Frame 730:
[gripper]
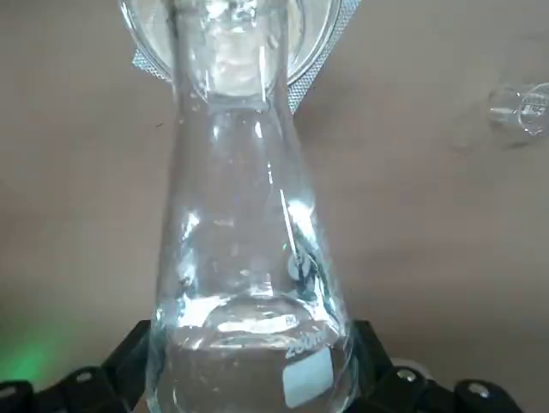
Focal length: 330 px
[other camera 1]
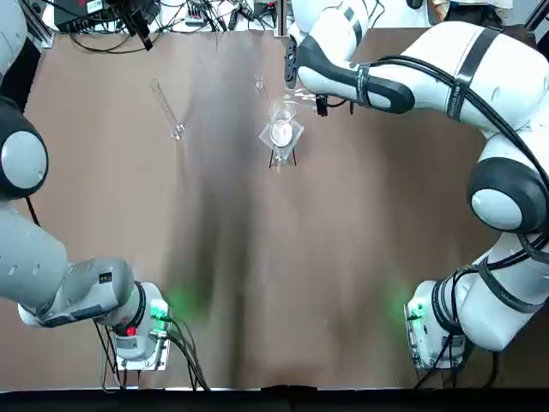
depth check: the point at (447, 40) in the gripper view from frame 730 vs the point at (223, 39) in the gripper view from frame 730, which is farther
The point at (447, 40) in the gripper view from frame 730.
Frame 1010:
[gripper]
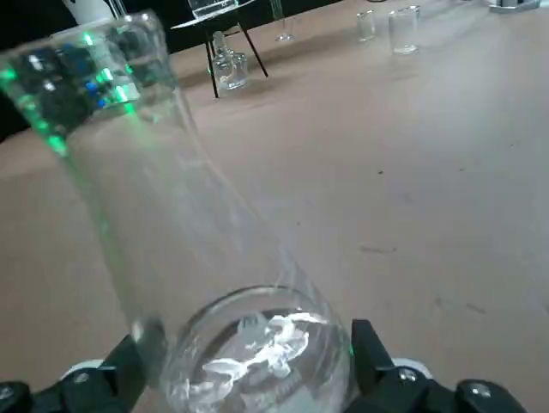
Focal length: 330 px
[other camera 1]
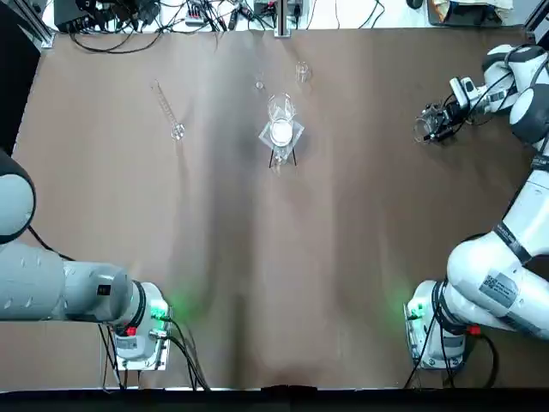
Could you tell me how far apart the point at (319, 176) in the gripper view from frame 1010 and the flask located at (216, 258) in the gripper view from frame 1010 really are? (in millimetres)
115 millimeters.
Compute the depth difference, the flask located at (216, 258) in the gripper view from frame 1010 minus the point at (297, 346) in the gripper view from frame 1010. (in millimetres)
89 millimeters.
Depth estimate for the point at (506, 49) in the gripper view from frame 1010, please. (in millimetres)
421 millimeters.
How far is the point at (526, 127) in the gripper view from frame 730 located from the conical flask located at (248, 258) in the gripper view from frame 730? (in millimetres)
395 millimeters.
